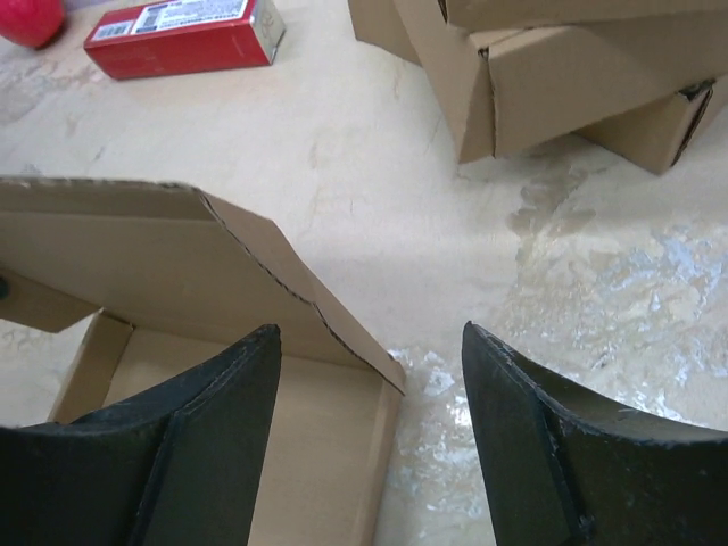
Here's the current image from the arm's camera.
> Next, the distance between the point at (395, 372) and the point at (479, 515). Give it in centimeters.
7.8 cm
> Answer this for the image: the point at (528, 193) closer to the camera than the point at (479, 515)? (yes/no)
No
> how far away is the point at (480, 273) from the camera in this shot
Give it in centimeters.
25.9 cm
> Estimate how far from the lens the point at (677, 163) is. Give it in centimeters.
25.2 cm
> Need depth of the point at (395, 372) from the camera. Give it in centimeters.
23.1 cm
